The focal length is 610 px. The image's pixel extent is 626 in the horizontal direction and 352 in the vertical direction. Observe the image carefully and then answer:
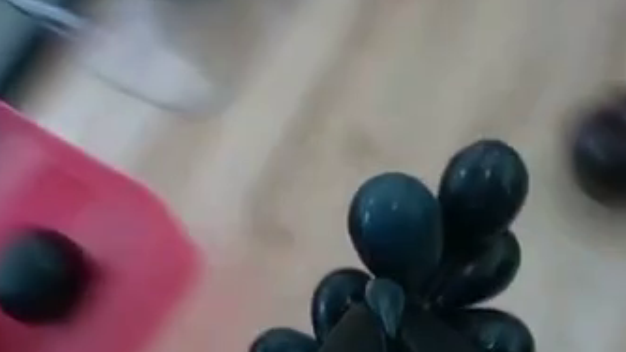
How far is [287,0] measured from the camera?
17.78 inches

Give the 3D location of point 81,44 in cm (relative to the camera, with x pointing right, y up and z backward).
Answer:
(-18.1, 10.3, -49.0)

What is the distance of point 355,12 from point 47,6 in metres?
0.249

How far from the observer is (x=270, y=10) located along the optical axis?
452 millimetres

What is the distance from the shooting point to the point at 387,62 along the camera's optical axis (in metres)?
0.402

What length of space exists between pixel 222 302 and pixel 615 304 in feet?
0.697

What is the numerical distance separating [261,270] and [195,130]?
11.8 cm

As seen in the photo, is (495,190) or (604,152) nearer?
(495,190)

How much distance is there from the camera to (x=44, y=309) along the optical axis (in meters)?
0.342

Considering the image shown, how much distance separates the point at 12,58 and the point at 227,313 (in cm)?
28.2

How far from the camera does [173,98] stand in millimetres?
437

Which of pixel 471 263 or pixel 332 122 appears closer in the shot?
pixel 471 263

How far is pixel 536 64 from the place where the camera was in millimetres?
371

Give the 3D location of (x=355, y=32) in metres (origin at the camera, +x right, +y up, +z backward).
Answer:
(0.029, 0.097, -0.420)

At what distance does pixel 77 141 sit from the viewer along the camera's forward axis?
0.442 metres

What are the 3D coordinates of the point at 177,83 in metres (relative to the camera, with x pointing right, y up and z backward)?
(-0.097, 0.066, -0.442)

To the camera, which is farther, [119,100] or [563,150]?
[119,100]

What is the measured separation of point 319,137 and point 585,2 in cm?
18.7

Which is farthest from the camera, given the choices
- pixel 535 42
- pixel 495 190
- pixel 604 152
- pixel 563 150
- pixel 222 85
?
pixel 222 85

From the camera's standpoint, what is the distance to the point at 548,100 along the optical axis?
14.05 inches

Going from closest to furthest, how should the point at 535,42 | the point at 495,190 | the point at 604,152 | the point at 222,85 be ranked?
the point at 495,190 < the point at 604,152 < the point at 535,42 < the point at 222,85

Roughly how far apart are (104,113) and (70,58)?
7.0 centimetres

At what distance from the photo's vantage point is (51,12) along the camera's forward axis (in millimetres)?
496
